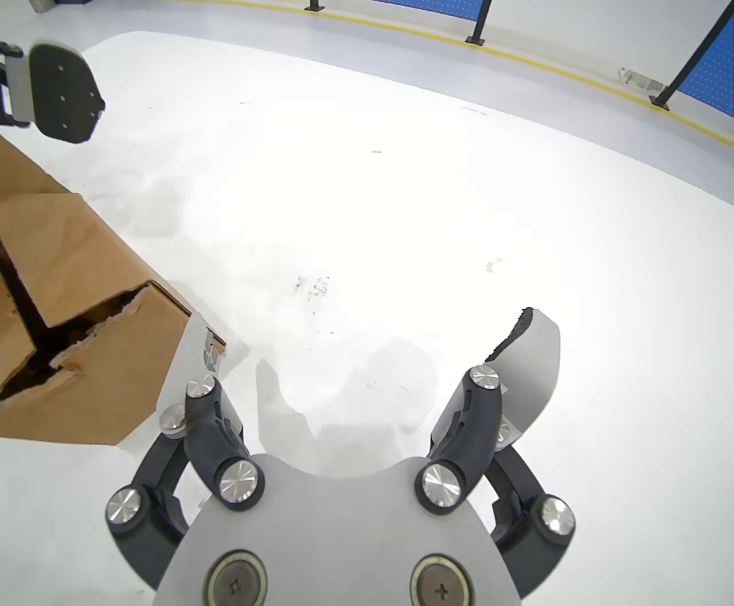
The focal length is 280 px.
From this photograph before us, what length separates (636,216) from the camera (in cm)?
23.6

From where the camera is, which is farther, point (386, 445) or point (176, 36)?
point (176, 36)

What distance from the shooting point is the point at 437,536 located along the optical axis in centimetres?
5.4

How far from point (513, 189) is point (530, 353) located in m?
0.238

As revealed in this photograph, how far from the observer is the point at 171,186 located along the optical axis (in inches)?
9.89

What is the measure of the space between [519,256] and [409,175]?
12.4cm

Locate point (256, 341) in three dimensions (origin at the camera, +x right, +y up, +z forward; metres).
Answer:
(-0.062, -0.023, 0.186)

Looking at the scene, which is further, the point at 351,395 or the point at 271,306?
the point at 271,306

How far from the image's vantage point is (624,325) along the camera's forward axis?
188 millimetres

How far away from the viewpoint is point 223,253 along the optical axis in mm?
217

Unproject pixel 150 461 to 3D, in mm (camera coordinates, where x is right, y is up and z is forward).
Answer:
(-57, -45, 81)

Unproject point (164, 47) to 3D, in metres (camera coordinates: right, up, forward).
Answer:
(-0.280, 0.405, 0.389)

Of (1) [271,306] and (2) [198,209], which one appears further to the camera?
(2) [198,209]

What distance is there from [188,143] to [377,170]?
198mm

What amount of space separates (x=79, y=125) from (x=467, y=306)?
0.964 ft

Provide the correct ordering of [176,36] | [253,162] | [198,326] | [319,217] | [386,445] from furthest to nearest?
[176,36] > [253,162] > [319,217] > [386,445] > [198,326]

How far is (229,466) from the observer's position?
6.4 cm

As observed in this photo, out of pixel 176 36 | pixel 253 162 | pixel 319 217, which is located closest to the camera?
pixel 319 217

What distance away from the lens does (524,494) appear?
0.076 metres

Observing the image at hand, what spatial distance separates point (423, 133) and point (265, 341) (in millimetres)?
270

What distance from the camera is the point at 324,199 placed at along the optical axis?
0.242 m

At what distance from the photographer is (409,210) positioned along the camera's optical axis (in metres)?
0.237

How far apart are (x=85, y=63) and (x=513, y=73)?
7.808 ft
